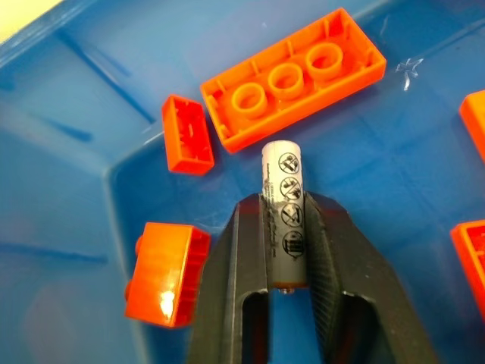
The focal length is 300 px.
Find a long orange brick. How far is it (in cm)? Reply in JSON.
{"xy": [292, 83], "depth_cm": 11.7}
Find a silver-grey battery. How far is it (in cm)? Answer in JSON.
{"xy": [283, 190], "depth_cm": 9.6}
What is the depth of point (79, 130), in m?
0.120
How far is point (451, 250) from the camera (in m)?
0.092
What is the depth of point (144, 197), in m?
0.130
